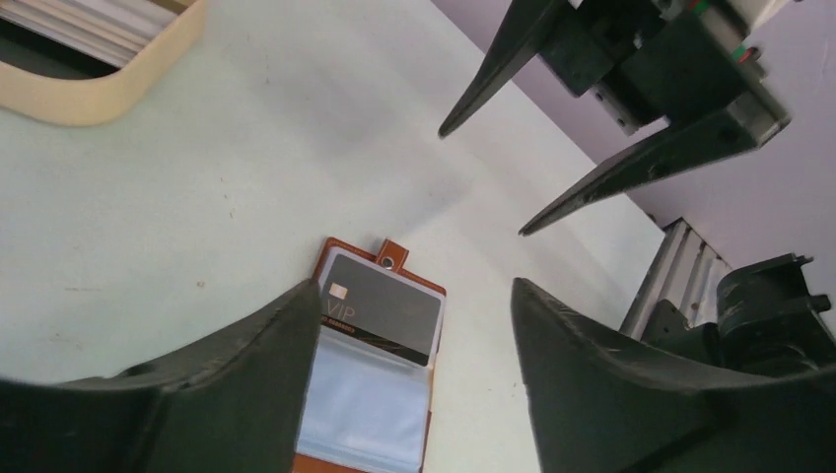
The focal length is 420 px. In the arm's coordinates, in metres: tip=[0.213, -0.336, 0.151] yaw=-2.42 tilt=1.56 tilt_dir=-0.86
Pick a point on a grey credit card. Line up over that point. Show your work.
Grey credit card: pixel (382, 307)
Going straight down, the gripper lands at: (309, 404)
Gap right in the picture ≈ 0.036 m
Gap up in the picture ≈ 0.065 m
Picture right, in the arm's axes = (cos(yaw), sin(yaw)) = (cos(-2.42), sin(-2.42)) = (-0.751, -0.661)
Picture up, in the arm's axes = (-sin(yaw), cos(yaw)) = (0.661, -0.751)
Move = gap right × picture right + gap up × picture up = 0.036 × (-0.751, -0.661) + 0.065 × (0.661, -0.751) = (0.016, -0.073) m
Target = tip + move = (0.213, -0.336) + (0.016, -0.073) = (0.229, -0.409) m
Length of the move = √(0.016² + (-0.073)²) = 0.075 m
Lined up to begin with (within 0.02 m)? 0.075 ≥ 0.02, so no
